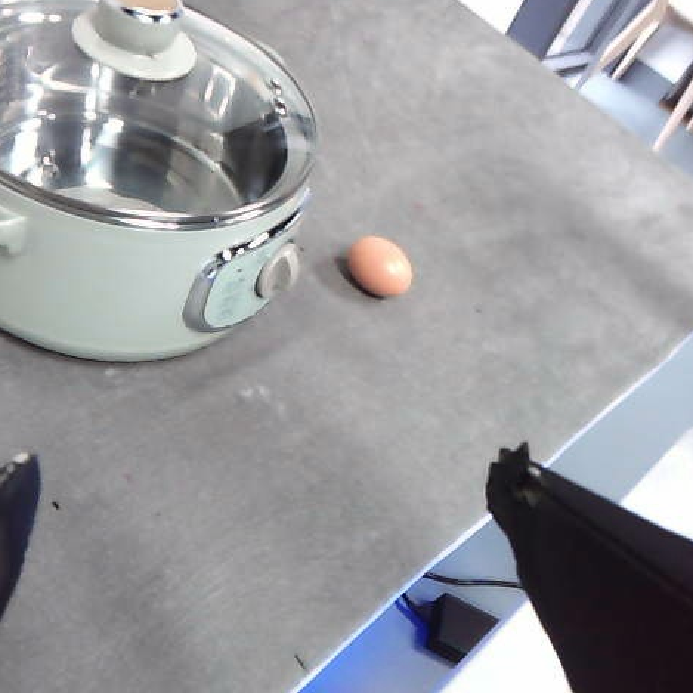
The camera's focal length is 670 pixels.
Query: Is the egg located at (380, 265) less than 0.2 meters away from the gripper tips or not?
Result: no
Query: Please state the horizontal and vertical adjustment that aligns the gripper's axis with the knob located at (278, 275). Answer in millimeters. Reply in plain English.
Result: Aligning the claw with the knob located at (278, 275) in the gripper's frame takes 7 millimeters right and 39 millimeters down.
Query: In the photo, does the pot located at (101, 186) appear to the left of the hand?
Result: yes
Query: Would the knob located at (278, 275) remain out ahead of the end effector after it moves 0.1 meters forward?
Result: yes
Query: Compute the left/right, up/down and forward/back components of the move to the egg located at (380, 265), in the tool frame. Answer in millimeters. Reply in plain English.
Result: The hand-frame displacement from the fingertips to the egg located at (380, 265) is 91 millimeters right, 63 millimeters down and 418 millimeters forward.
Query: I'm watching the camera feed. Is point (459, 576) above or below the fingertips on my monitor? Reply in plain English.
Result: In the photo, point (459, 576) is below the fingertips.
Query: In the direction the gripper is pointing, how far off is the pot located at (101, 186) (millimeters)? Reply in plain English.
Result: Along the gripper's pointing direction, the pot located at (101, 186) lies ahead of the fingertips by 419 millimeters.
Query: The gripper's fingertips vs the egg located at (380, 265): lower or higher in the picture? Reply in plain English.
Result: The gripper's fingertips are lower in the picture.
